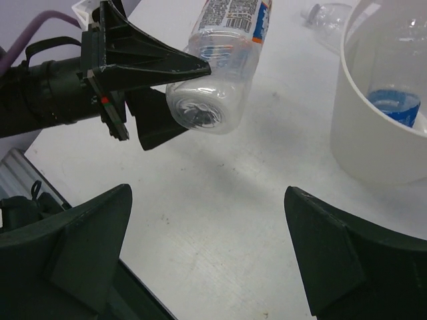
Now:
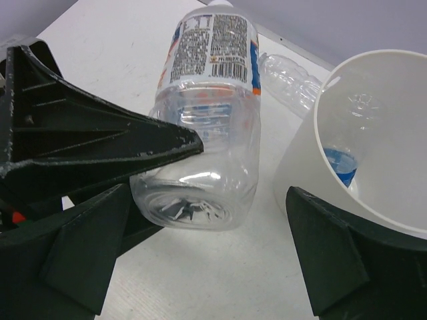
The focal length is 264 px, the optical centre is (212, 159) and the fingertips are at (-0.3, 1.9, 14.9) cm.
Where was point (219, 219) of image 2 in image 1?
[218, 122]
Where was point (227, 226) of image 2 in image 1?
[224, 128]
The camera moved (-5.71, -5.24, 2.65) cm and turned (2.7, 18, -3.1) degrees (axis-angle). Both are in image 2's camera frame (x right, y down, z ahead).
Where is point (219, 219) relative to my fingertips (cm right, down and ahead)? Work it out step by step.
Same point in image 1: (218, 122)
Lens distortion: small
Corrected for the turn = (218, 122) rotated by (-2.7, -18, 3.1) degrees = (135, 131)
Parallax in y = 131 - 219 = -88 px
Pixels from centre = 131 - 159 = -28 px
Depth = (focal length * move down - pixels from centre * move ahead) / parallax = (264 * (-5.24) - (-28) * 2.65) / (-88) = (-1383.36 - (-74.2)) / (-88) = -1309.16 / (-88) = 14.9 cm
Right of the camera = (x - centre x) * depth / focal length = (219 - 212) * 14.9 / 264 = 0.4 cm
Down from the camera = (y - centre y) * depth / focal length = (219 - 159) * 14.9 / 264 = 3.4 cm
Offset = (right, down, depth) - fingertips = (0.4, 3.4, 14.9) - (-0.3, 1.9, 14.9) = (0.7, 1.5, 0.0) cm
Between the fingers? yes
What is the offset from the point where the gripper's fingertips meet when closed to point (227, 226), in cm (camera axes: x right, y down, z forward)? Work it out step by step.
Same point in image 1: (224, 128)
Lens distortion: small
Corrected for the turn = (224, 128) rotated by (-2.7, -18, 3.1) degrees = (141, 138)
Parallax in y = 138 - 226 = -88 px
Pixels from centre = 138 - 159 = -21 px
Depth = (focal length * move down - pixels from centre * move ahead) / parallax = (264 * (-5.24) - (-21) * 2.65) / (-88) = (-1383.36 - (-55.65)) / (-88) = -1327.71 / (-88) = 15.1 cm
Right of the camera = (x - centre x) * depth / focal length = (227 - 212) * 15.1 / 264 = 0.9 cm
Down from the camera = (y - centre y) * depth / focal length = (226 - 159) * 15.1 / 264 = 3.8 cm
Offset = (right, down, depth) - fingertips = (0.9, 3.8, 15.1) - (-0.3, 1.9, 14.9) = (1.2, 1.9, 0.2) cm
Between the fingers? maybe
